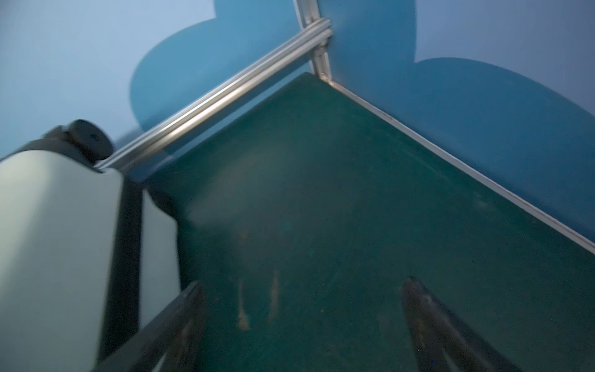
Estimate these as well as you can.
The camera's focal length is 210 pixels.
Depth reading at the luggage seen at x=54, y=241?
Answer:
0.186 m.
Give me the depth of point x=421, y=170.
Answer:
0.293 m.
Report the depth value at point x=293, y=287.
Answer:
0.265 m.
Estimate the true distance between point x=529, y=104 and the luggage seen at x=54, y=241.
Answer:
0.469 m.
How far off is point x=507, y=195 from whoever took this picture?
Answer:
0.272 m.
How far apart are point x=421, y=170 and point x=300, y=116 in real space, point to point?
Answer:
0.247 m.
